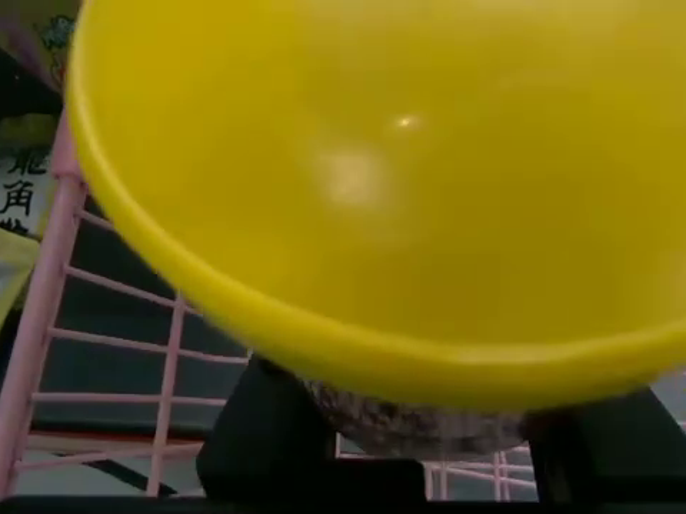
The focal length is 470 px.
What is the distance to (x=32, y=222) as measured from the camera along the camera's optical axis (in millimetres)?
439

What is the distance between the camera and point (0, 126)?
495 mm

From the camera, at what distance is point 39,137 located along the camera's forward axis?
0.470m

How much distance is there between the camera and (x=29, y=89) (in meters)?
0.452

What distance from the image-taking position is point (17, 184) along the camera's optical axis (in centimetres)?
45.3

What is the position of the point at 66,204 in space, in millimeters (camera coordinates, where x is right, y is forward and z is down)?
(-90, 163, -17)

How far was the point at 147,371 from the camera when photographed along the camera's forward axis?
38.2 centimetres

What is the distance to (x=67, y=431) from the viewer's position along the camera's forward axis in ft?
1.278

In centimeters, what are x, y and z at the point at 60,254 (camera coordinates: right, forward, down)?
(-9.0, 16.0, -0.1)

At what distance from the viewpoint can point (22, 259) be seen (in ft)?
1.394

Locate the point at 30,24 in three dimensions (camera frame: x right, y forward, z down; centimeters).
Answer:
(-17.9, 28.9, -13.5)

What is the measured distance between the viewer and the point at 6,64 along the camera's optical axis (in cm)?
42.9
